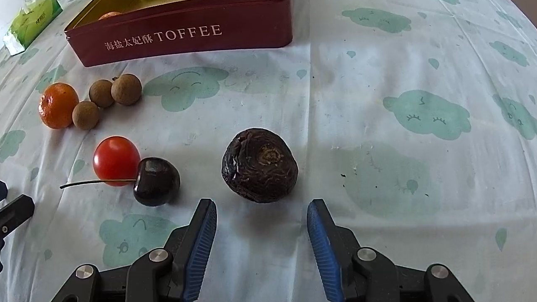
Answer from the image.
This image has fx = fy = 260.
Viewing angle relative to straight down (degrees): 30
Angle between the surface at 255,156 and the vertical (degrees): 65
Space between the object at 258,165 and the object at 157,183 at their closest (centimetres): 2.6
